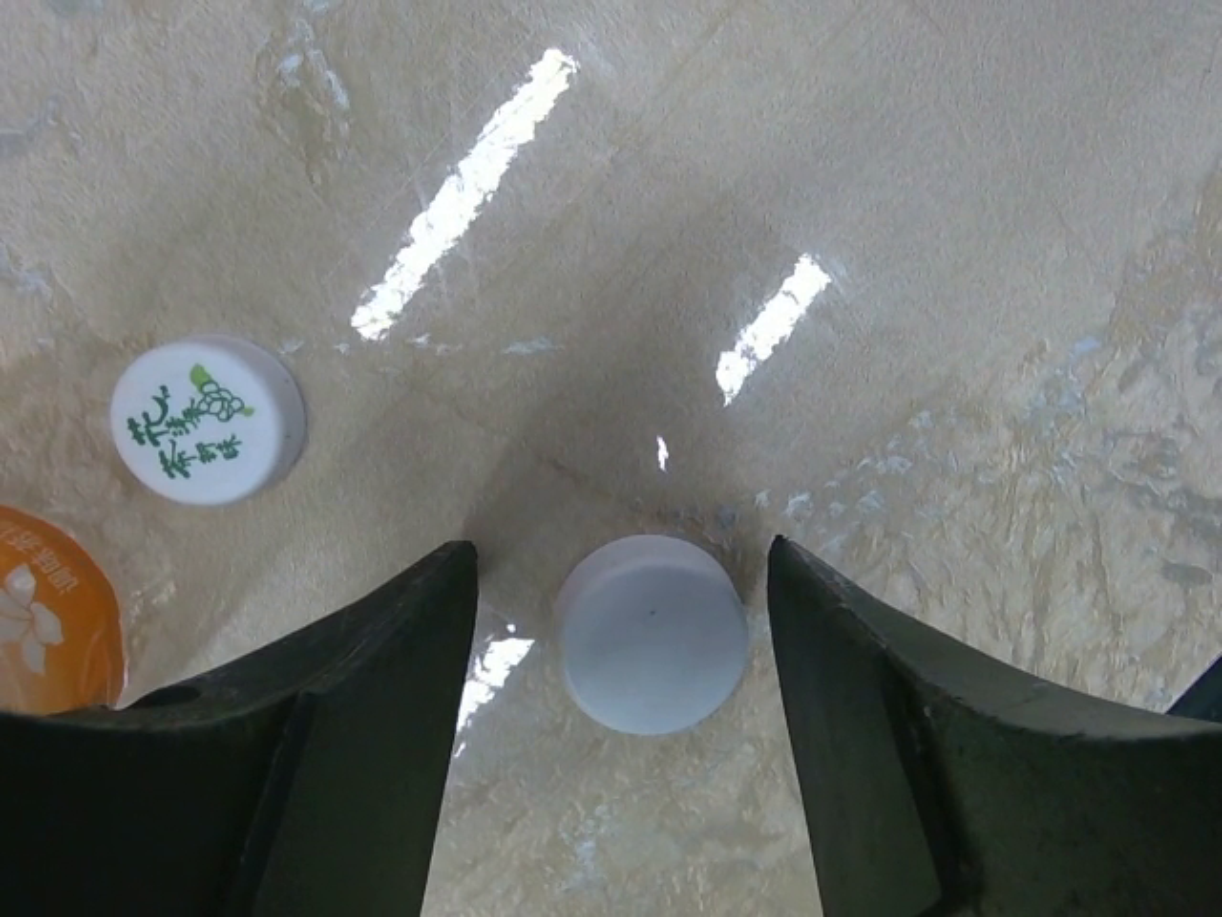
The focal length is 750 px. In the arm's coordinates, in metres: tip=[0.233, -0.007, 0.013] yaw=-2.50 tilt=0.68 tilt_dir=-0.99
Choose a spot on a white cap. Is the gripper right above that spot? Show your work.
White cap: at (205, 409)
Going straight down, the gripper lands at: (619, 560)
Offset right in the image ≈ -0.072 m
Offset up in the image ≈ 0.031 m
Image right, in the arm's axes = (cos(yaw), sin(yaw)) = (cos(-2.50), sin(-2.50)) = (-0.801, -0.598)
Image up, in the arm's axes = (-sin(yaw), cos(yaw)) = (0.598, -0.801)
Move = offset right × image right + offset up × image up = -0.072 × (-0.801, -0.598) + 0.031 × (0.598, -0.801) = (0.076, 0.018) m
New position = tip + move = (0.233, -0.007) + (0.076, 0.018) = (0.309, 0.011) m
Distance to move = √(0.076² + 0.018²) = 0.078 m
Lined up (within 0.02 m)? 0.078 ≥ 0.02, so no
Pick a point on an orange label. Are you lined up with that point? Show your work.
Orange label: at (62, 644)
Going straight down, the gripper lands at: (619, 560)
Offset right in the image ≈ -0.093 m
Offset up in the image ≈ -0.006 m
Image right, in the arm's axes = (cos(yaw), sin(yaw)) = (cos(-2.50), sin(-2.50)) = (-0.801, -0.598)
Image up, in the arm's axes = (-sin(yaw), cos(yaw)) = (0.598, -0.801)
Move = offset right × image right + offset up × image up = -0.093 × (-0.801, -0.598) + (-0.006) × (0.598, -0.801) = (0.071, 0.060) m
New position = tip + move = (0.233, -0.007) + (0.071, 0.060) = (0.304, 0.053) m
Distance to move = √(0.071² + 0.060²) = 0.093 m
Lined up (within 0.02 m)? 0.093 ≥ 0.02, so no
